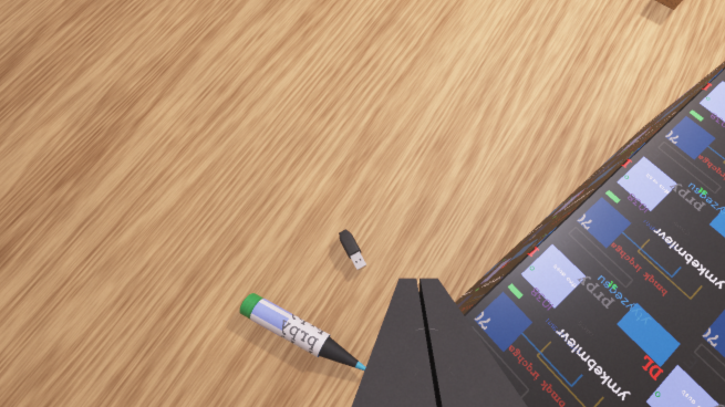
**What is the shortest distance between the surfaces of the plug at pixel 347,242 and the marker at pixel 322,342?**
2.0 inches

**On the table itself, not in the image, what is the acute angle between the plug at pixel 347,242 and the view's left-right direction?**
62°

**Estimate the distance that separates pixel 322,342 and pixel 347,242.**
2.9 inches

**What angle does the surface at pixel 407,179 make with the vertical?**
90°

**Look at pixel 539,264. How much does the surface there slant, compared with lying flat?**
0°

